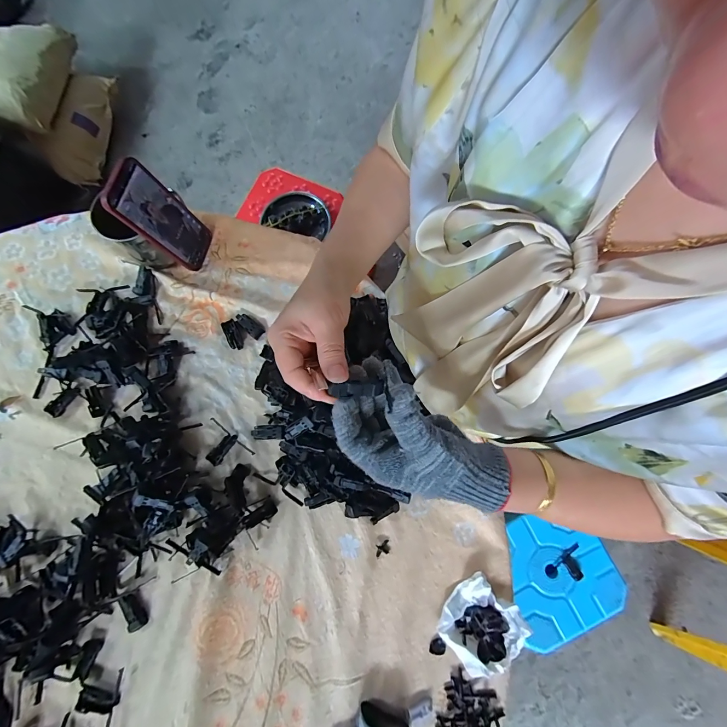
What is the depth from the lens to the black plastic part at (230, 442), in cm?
48.3
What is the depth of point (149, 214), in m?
0.467
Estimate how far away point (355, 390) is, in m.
0.251
